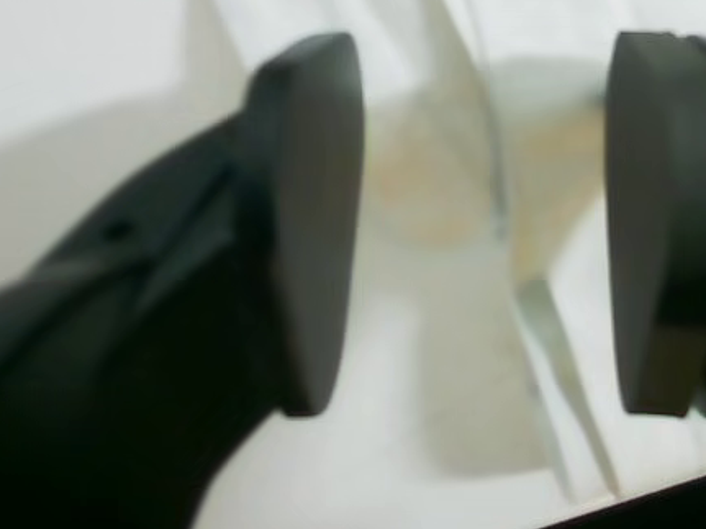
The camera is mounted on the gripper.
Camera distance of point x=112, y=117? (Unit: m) 0.152 m.
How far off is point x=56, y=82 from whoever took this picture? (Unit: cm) 15.2 cm.
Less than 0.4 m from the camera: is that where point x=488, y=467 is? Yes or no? Yes.
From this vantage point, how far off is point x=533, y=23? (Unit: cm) 12.1 cm.
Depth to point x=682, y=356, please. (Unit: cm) 8.7 cm.
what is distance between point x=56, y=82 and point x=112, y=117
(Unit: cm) 1.0 cm.
